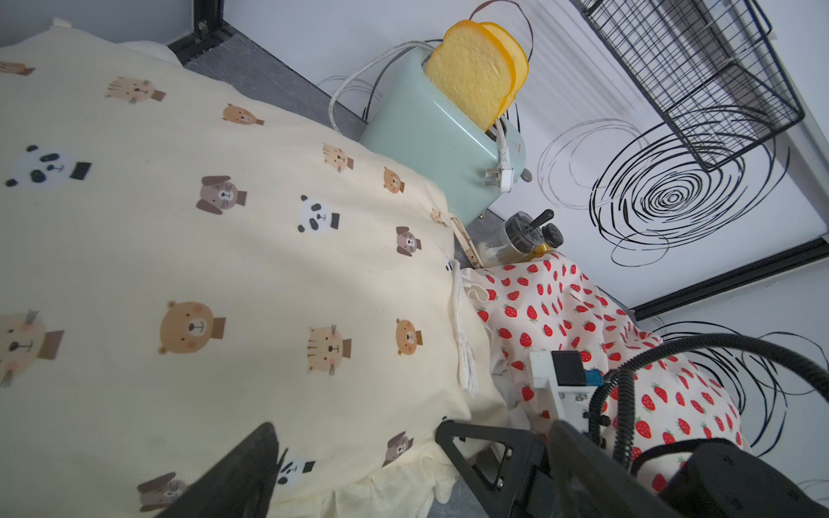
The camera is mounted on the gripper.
What is the depth value of the strawberry pillowcase near (545, 308) in cm? Format: JSON

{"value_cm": 43.0}

Find the left/right offset of the strawberry pillowcase near (545, 308) relative to the tips of the gripper. In cm, please. Format: JSON Positive means left.

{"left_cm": -19.9}

